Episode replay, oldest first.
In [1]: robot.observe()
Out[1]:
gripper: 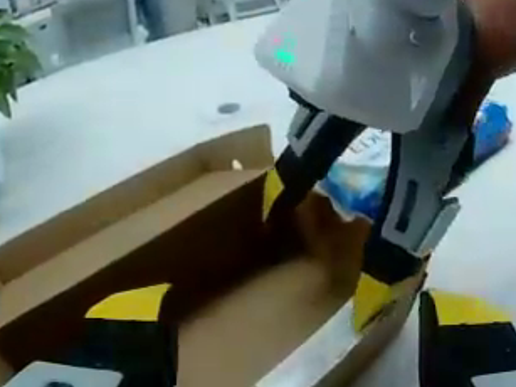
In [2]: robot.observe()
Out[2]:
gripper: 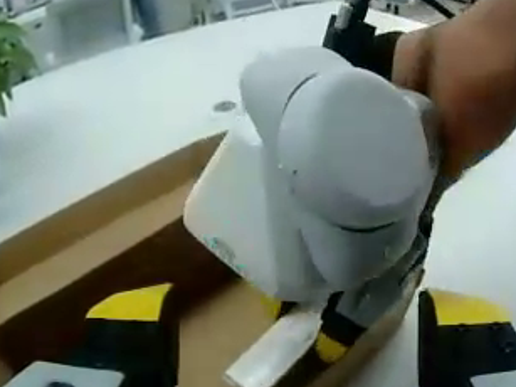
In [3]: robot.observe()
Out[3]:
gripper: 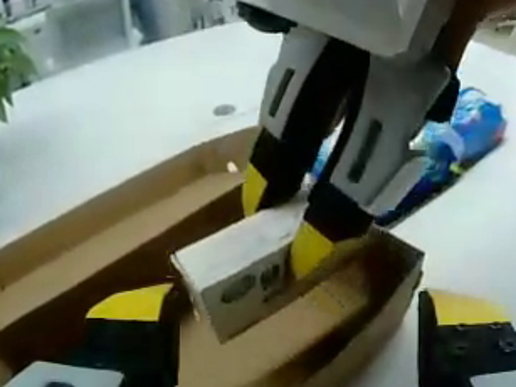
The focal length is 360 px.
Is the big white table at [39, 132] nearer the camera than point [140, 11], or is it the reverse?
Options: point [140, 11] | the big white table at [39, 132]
the big white table at [39, 132]
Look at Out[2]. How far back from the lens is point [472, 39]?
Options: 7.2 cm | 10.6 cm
10.6 cm
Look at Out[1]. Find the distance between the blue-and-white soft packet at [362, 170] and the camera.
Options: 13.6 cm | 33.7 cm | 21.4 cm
33.7 cm
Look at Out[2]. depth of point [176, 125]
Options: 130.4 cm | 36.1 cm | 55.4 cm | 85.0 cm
55.4 cm
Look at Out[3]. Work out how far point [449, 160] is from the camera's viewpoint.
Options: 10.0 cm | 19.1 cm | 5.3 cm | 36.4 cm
36.4 cm
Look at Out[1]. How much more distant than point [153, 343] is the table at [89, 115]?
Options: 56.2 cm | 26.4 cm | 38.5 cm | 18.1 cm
56.2 cm
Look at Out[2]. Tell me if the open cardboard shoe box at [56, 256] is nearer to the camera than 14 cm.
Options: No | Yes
No
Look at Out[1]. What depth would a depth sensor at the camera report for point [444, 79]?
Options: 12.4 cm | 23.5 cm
12.4 cm
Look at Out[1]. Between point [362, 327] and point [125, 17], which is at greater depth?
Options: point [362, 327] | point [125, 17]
point [125, 17]
